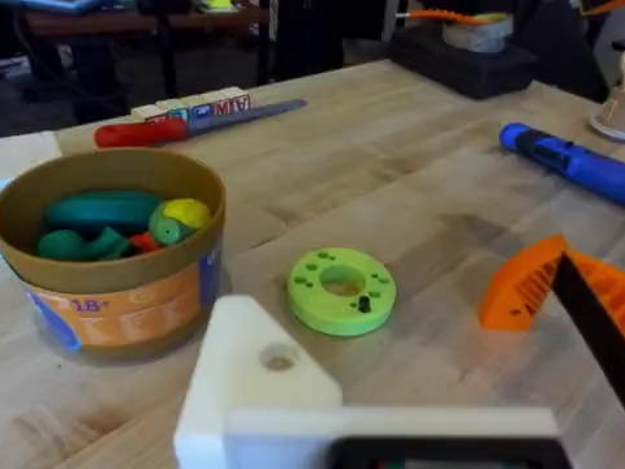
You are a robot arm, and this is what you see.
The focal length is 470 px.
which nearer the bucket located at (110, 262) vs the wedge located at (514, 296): The bucket
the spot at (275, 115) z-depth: 67 centimetres
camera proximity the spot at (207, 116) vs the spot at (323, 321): The spot at (323, 321)
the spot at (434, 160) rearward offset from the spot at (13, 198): 29 centimetres
